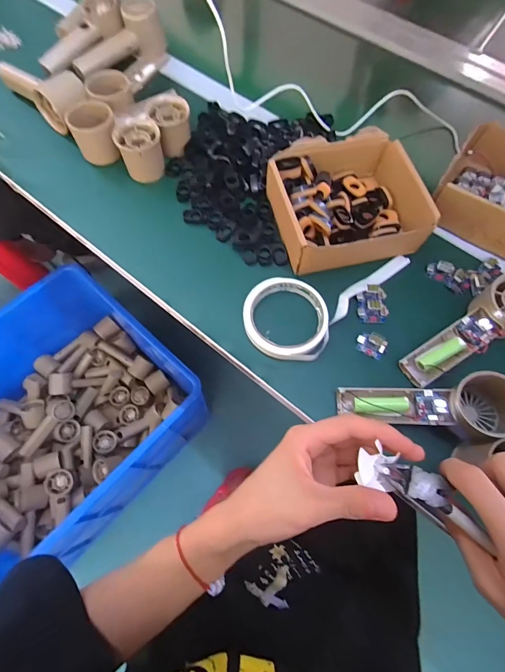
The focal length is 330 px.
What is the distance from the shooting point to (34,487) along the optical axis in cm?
79.1

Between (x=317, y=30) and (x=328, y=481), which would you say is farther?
(x=317, y=30)

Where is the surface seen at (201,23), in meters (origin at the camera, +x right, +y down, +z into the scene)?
(-0.236, -1.445, 1.542)

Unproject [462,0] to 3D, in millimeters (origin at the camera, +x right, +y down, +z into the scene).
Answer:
(508, -810, 807)

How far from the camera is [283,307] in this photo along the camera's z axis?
0.39 meters

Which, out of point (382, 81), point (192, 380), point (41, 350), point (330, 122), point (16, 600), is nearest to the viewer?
point (16, 600)

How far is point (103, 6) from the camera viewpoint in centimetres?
51.4

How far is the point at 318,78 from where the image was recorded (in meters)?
1.15

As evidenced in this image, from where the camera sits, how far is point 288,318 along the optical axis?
385 millimetres

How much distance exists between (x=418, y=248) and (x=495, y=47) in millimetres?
718

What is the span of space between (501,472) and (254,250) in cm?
31.8

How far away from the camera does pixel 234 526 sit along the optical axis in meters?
0.24

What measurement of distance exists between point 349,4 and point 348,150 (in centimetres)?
82.7

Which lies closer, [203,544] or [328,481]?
[203,544]

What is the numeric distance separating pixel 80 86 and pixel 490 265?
22.52 inches

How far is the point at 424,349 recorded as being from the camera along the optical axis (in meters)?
0.36

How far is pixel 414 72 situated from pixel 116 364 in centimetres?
118.3

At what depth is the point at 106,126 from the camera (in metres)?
0.44

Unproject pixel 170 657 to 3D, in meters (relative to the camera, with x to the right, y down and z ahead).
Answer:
(-0.091, 0.359, 0.372)

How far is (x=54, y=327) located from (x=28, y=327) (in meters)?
0.06

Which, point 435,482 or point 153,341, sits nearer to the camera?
point 435,482

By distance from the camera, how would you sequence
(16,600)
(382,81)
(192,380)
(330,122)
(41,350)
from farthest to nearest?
(382,81) → (41,350) → (192,380) → (330,122) → (16,600)

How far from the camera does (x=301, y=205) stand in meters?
0.41
